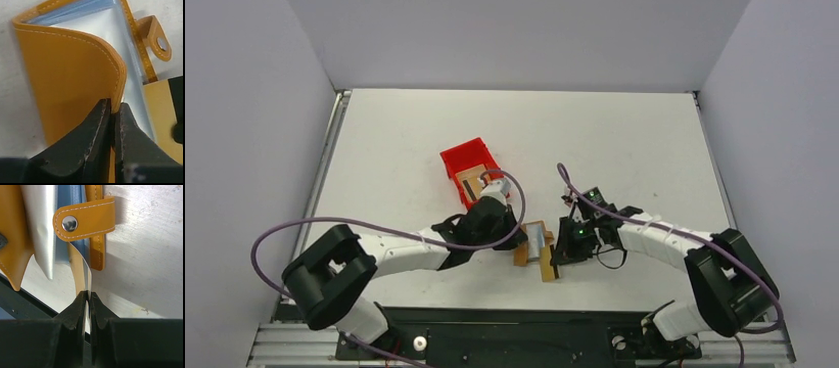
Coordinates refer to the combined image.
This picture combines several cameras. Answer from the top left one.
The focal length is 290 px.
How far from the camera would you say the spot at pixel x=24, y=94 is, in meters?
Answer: Its depth is about 0.179m.
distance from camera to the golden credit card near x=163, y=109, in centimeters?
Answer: The camera is 20.5cm from the golden credit card near x=163, y=109.
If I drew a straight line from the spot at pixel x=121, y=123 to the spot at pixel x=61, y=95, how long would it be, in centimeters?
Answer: I'd say 5.8cm.
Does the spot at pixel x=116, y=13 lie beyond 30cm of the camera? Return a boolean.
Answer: false
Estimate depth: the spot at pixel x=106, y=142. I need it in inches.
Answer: 4.1in, roughly.
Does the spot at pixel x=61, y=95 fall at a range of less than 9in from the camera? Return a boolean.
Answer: true
